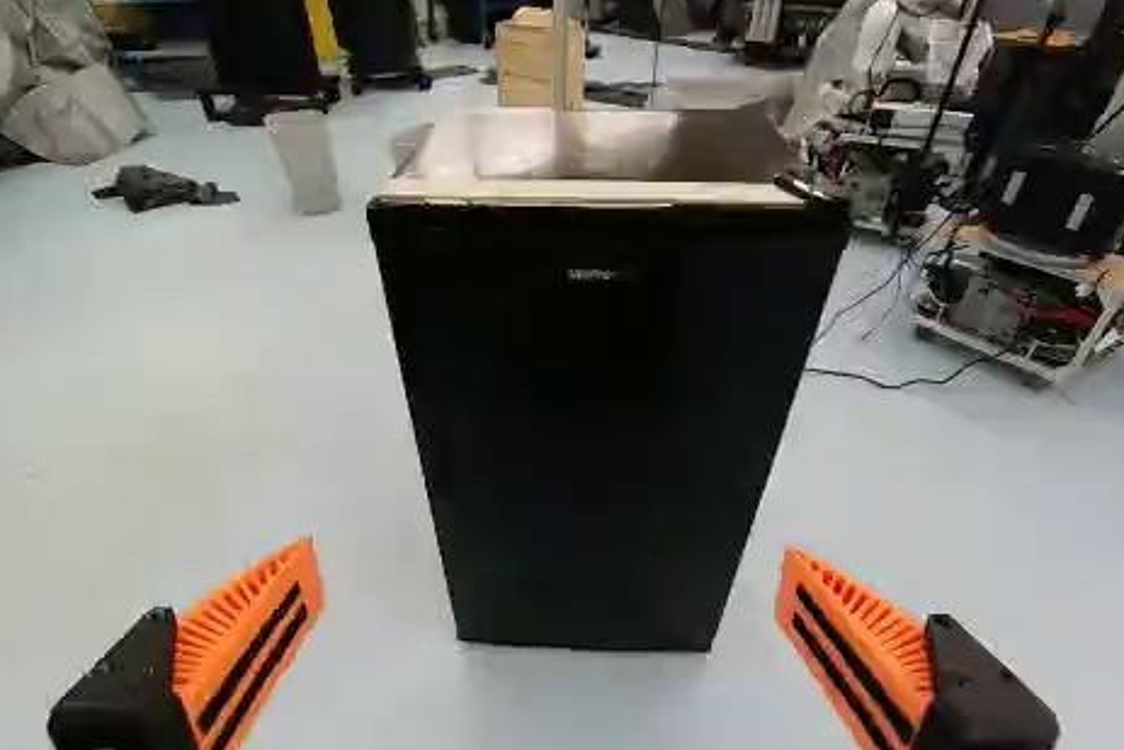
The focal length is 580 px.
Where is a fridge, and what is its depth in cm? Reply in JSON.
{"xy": [605, 418], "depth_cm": 69.7}
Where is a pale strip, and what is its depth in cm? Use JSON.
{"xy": [605, 195], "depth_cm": 56.8}
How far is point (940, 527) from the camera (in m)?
1.258
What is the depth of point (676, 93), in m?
4.298
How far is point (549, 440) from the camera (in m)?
0.726
